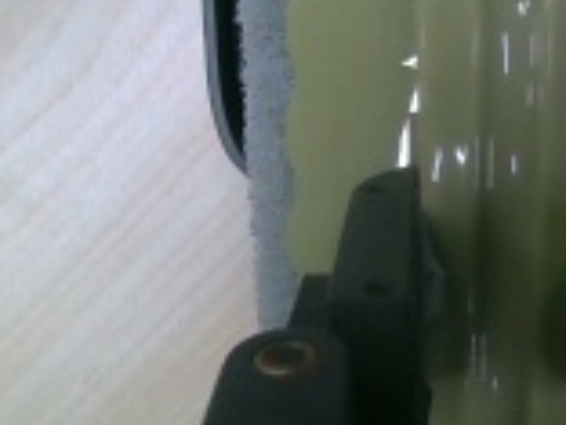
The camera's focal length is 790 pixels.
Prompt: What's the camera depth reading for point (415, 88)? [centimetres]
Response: about 10.2 centimeters

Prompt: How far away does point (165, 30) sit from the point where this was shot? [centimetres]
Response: about 22.8 centimeters

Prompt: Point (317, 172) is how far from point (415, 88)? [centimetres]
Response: about 2.3 centimeters

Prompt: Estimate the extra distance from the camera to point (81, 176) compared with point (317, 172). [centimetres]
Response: about 12.0 centimeters

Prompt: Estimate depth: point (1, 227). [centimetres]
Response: about 24.6 centimeters

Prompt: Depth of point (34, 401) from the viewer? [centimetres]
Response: about 25.8 centimeters

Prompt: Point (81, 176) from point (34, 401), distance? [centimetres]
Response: about 7.2 centimeters

